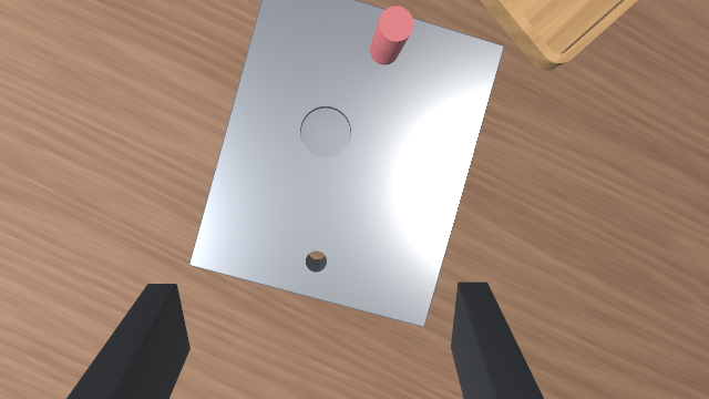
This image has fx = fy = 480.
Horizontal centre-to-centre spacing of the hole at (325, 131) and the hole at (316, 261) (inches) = 2.0
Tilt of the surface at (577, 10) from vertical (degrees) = 90
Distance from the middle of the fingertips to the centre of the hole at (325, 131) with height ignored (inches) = 2.2
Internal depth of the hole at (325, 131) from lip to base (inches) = 0.2
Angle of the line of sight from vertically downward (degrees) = 4
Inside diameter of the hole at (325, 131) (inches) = 0.8
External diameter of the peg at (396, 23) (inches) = 0.5
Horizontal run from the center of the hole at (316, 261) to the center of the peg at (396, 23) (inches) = 3.5
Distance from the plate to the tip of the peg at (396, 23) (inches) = 1.3
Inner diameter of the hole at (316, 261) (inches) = 0.3
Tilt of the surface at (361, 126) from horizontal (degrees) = 0
